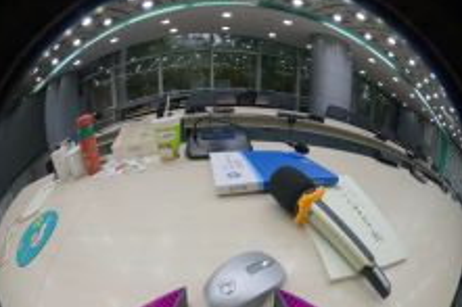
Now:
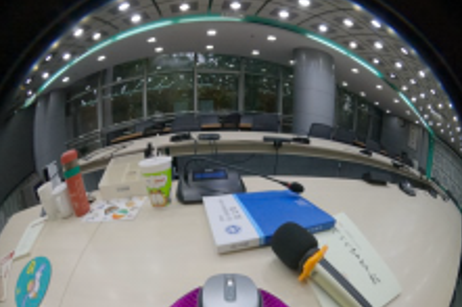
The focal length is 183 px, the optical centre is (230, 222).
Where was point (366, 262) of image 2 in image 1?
[369, 219]
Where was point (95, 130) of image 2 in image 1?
[109, 107]
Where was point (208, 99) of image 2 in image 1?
[224, 78]
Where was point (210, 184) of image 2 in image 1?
[217, 142]
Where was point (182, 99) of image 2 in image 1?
[199, 77]
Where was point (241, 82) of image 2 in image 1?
[258, 62]
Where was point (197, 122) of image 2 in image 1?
[213, 98]
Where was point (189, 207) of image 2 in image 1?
[196, 162]
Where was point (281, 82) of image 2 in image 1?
[299, 64]
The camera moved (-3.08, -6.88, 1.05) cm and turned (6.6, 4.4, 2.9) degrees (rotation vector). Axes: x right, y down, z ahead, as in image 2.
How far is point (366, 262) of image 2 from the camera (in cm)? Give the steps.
In image 1: (369, 219)
Lens distortion: too large to triangulate
Depth ≈ 30.2 cm
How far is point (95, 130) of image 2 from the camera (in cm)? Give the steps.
In image 1: (109, 107)
Lens distortion: too large to triangulate
Depth ≈ 342.6 cm
